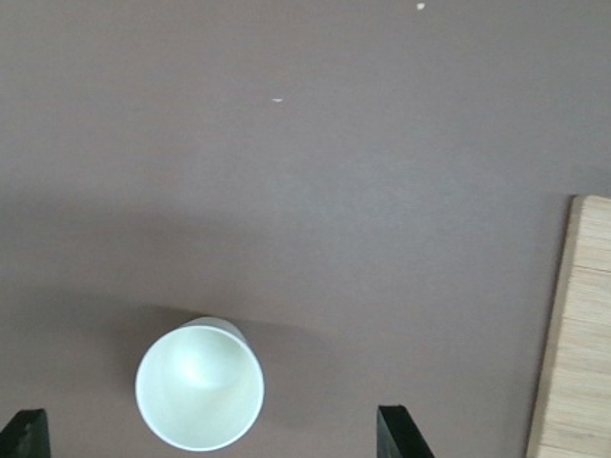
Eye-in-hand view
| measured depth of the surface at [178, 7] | 39.7 centimetres |
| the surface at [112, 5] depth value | 39.3 centimetres |
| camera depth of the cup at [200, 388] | 40.3 centimetres |
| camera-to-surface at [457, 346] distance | 42.4 centimetres |
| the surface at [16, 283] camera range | 39.4 centimetres |
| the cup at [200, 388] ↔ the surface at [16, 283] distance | 15.7 centimetres |
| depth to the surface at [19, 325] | 39.5 centimetres |
